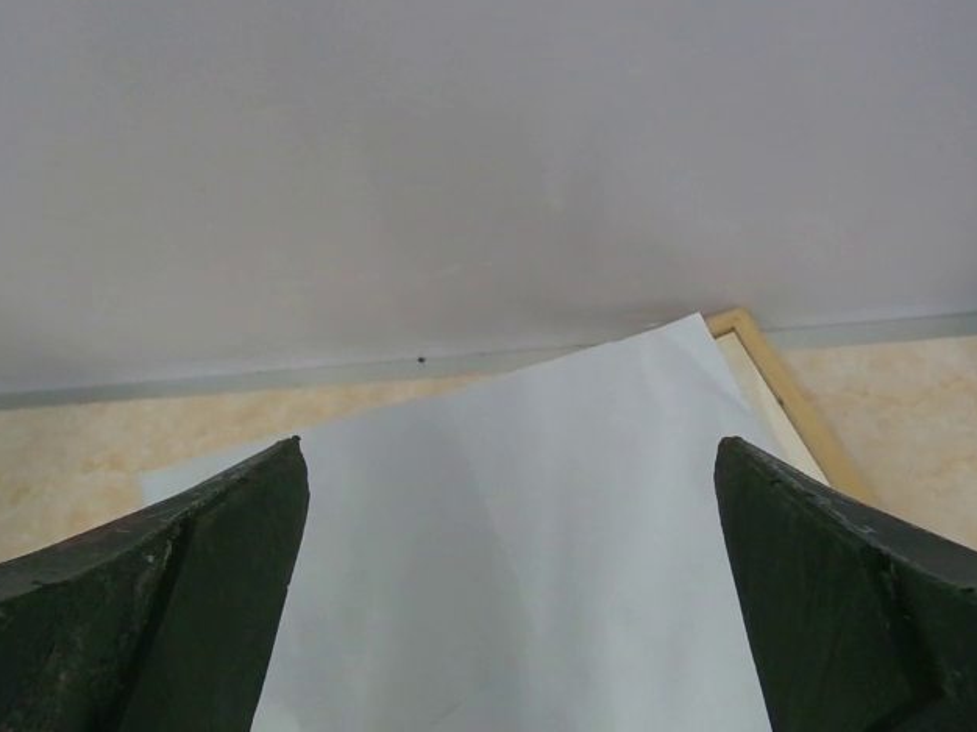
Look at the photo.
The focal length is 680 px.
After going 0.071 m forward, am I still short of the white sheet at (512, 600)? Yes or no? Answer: yes
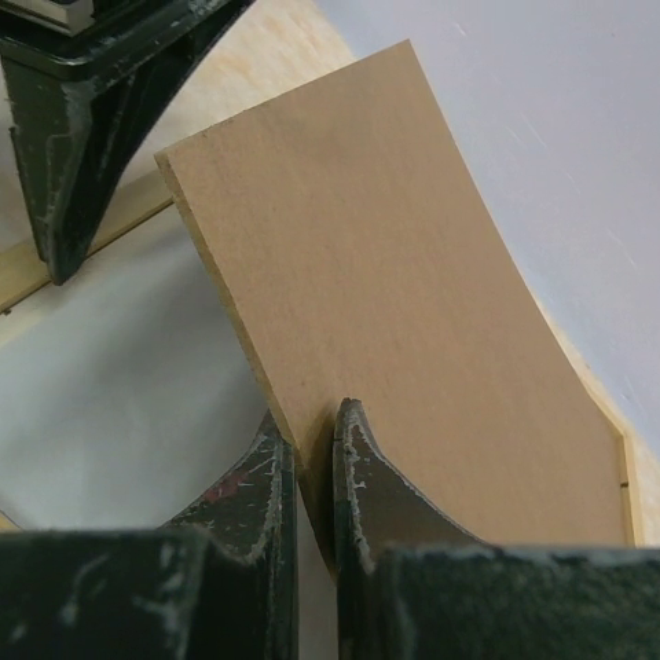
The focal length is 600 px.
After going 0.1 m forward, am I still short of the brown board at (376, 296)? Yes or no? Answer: no
